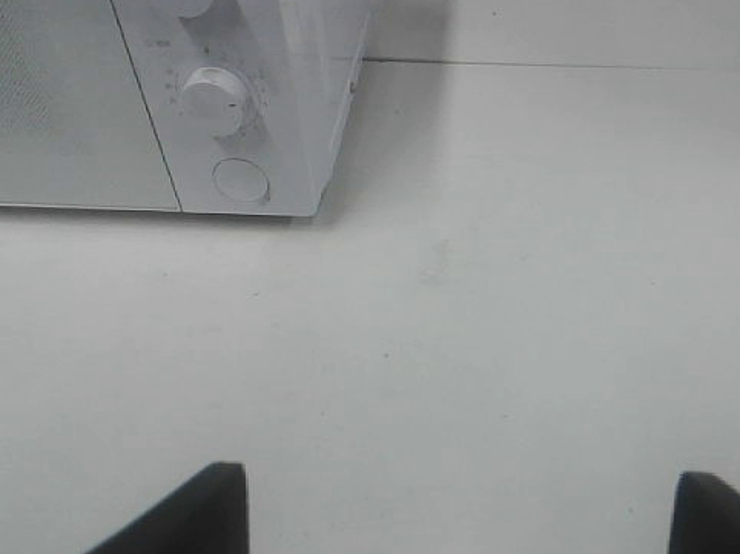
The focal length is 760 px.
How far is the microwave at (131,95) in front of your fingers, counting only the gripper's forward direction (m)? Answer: 0.384
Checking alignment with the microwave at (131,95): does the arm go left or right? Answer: left
